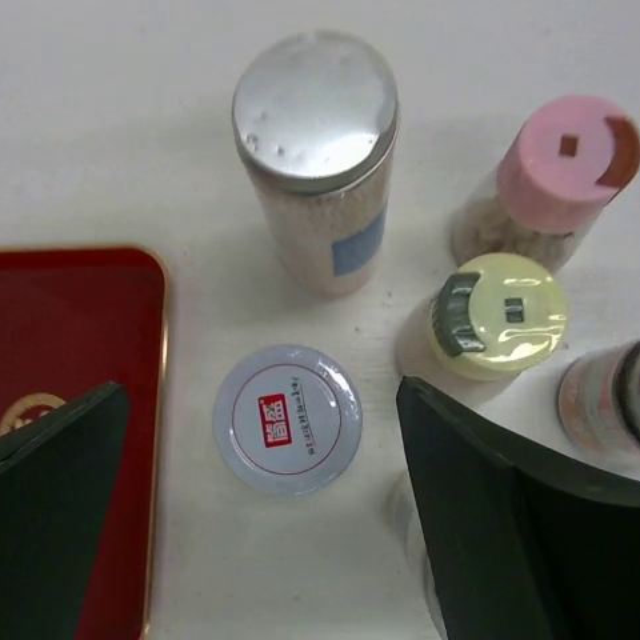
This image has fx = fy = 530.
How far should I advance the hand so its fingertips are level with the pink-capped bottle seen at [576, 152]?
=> 10.2 centimetres ahead.
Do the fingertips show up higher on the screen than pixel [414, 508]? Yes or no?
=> Yes.
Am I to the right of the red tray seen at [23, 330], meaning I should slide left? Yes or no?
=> yes
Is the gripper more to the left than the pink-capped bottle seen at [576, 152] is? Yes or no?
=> yes
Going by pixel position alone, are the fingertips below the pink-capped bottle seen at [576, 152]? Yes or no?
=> Yes.
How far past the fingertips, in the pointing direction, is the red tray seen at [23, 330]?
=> The red tray seen at [23, 330]: 13.5 centimetres.
